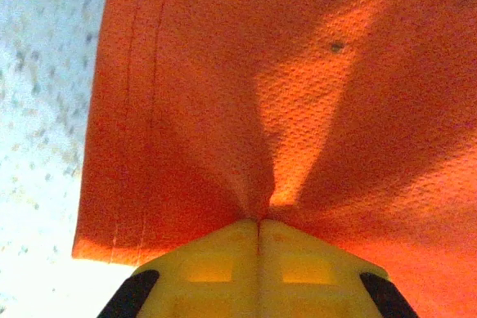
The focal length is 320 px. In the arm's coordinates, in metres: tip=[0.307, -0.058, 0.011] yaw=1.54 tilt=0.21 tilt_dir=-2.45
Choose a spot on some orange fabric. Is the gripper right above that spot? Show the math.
Orange fabric: pixel (308, 77)
Where the gripper would land: (259, 231)
Error right in the image ~ 0.013 m
Error up in the image ~ 0.047 m
Image right, in the arm's axes = (cos(yaw), sin(yaw)) = (cos(1.54), sin(1.54)) = (0.031, 1.000)
Image up, in the arm's axes = (-sin(yaw), cos(yaw)) = (-1.000, 0.031)
Move = error right * image right + error up * image up = 0.013 * (0.031, 1.000) + 0.047 * (-1.000, 0.031) = (-0.047, 0.014) m
Target = tip + move = (0.307, -0.058) + (-0.047, 0.014) = (0.260, -0.044) m
Distance to move = sqrt((-0.047)**2 + 0.014**2) = 0.049 m
Lined up (within 0.02 m)? 0.049 >= 0.02, so no
